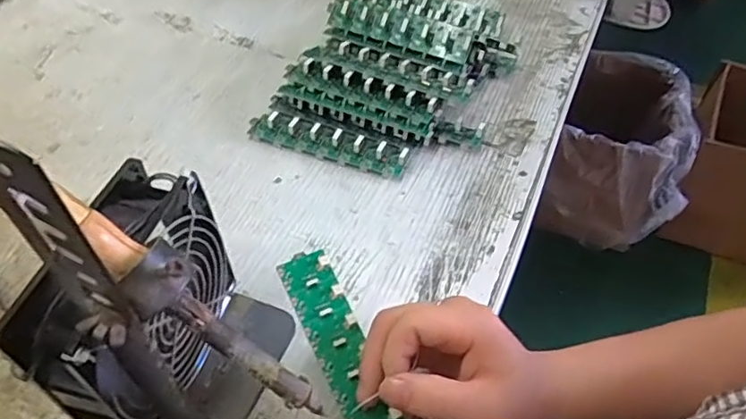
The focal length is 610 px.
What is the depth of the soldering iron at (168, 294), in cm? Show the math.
Edges: (54, 185), (321, 414)
Actual span parallel to the image plane ≈ 14.4 cm
Apparent span = sqrt((321 - 54)^2 + (414 - 185)^2) = 352 px
Distance = focal length * actual span / apparent span = 610 * 14.4 / 352 = 25.0 cm
